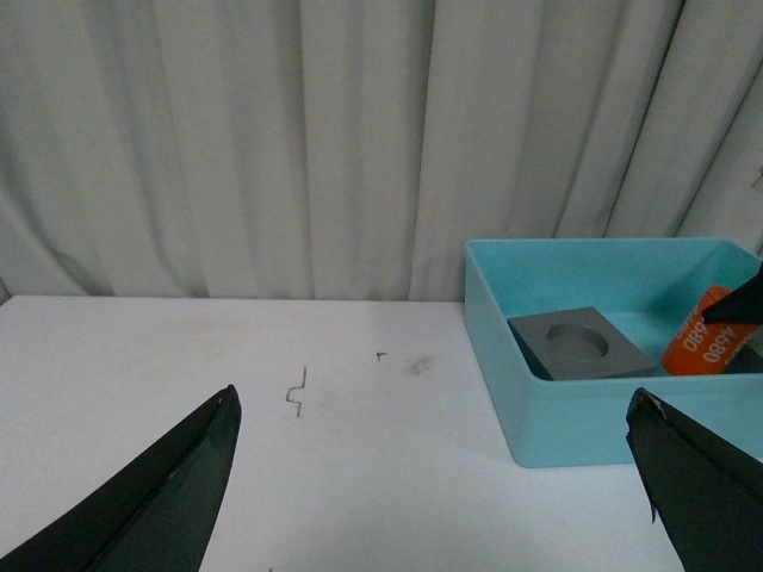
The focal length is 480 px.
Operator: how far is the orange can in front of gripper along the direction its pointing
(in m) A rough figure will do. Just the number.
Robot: 0.26
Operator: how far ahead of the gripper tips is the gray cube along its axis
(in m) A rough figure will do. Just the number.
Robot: 0.26
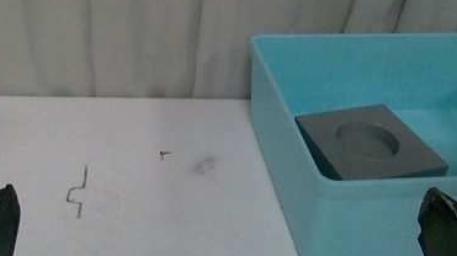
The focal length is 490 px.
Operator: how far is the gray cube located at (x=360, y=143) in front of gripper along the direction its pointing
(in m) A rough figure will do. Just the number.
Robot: 0.26
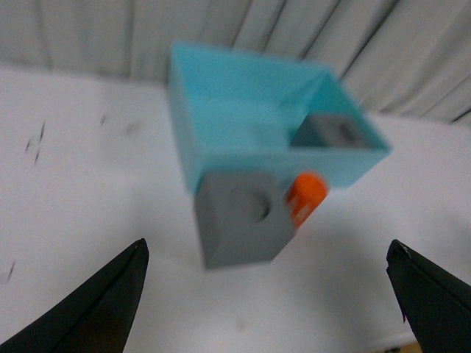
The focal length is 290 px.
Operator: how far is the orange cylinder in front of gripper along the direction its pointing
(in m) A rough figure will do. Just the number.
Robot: 0.23
